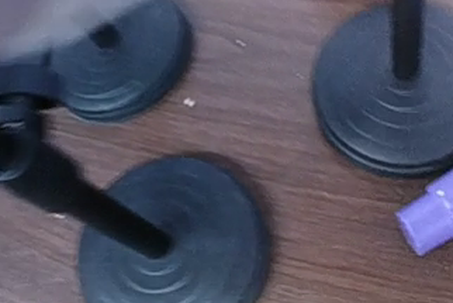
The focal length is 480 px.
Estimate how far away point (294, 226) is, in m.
0.24
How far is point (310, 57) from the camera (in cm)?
29.5
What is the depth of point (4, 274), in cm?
29.0
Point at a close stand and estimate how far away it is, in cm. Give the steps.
Pixel: (124, 68)
Endpoints: (105, 24), (150, 108)
Apparent size = sqrt((150 - 105)**2 + (108 - 24)**2) = 95 px
True size ~ 6.7 cm
Depth = focal length * true size / apparent size = 480 * 6.7 / 95 = 33.9 cm
